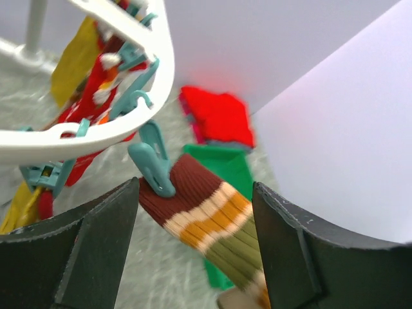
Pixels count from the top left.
**Question:** In the direction the gripper is pointing, how far off is the teal clip seen at column 153, row 164?
**Answer:** 1.6 centimetres

**Question:** Is the striped sock seen at column 212, row 226 further left than the gripper is? True or false?
**Answer:** false

**Question:** Right or left: which way to slide the gripper toward the teal clip seen at column 153, row 164?
**Answer:** left

